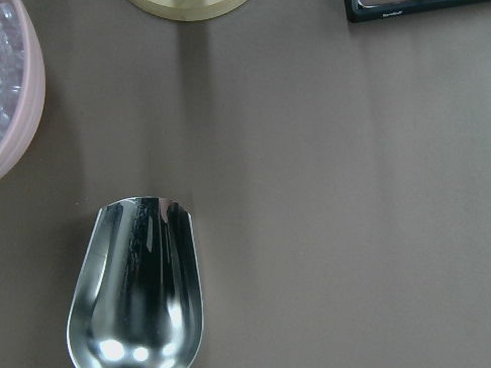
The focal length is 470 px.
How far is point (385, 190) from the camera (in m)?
0.391
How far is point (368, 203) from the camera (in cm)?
39.0
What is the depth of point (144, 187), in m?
0.385
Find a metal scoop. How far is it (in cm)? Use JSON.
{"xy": [135, 311], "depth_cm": 35.1}
